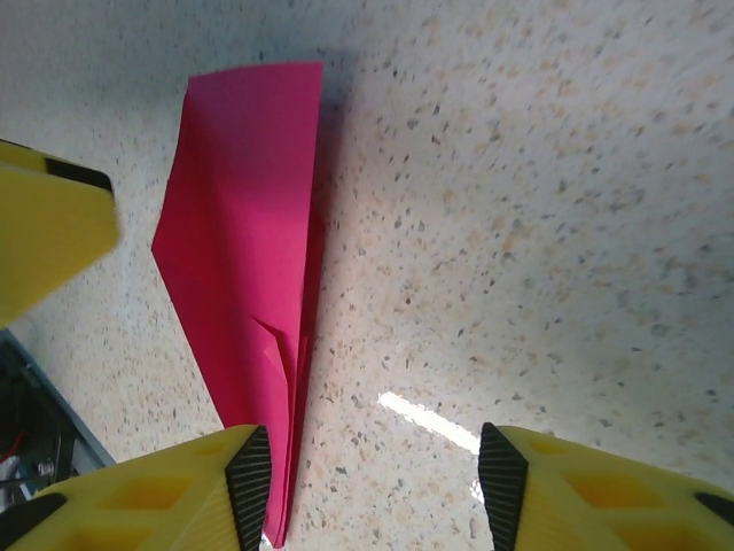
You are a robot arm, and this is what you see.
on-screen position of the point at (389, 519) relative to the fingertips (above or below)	Below.
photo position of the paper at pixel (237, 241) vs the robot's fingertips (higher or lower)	Higher.
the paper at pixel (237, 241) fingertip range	11.9 cm.
